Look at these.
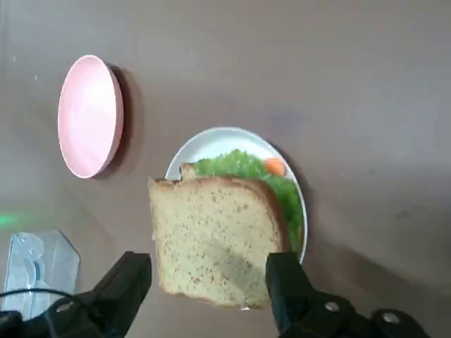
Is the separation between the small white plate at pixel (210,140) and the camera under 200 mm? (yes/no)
No
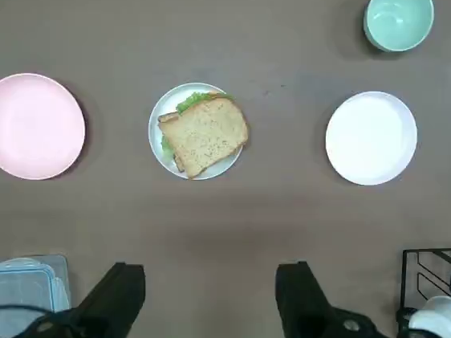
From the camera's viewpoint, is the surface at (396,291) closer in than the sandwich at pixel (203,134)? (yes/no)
No
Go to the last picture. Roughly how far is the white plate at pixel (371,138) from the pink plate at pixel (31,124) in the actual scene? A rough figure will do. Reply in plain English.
Straight line: 671 mm.
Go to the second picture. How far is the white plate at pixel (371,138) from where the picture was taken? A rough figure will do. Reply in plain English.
It's roughly 615 mm from the lens.
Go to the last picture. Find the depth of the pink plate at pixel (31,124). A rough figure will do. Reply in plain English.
Around 607 mm.
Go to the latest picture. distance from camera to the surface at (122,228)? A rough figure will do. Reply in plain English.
I'd estimate 641 mm.
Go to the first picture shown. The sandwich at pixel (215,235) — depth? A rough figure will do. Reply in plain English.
Close to 228 mm.
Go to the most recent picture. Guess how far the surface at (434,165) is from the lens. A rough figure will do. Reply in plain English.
The camera is 628 mm from the surface at (434,165).
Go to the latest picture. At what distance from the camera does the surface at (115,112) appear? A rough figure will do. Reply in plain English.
Close to 612 mm.
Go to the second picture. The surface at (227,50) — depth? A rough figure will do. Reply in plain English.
598 mm from the camera.
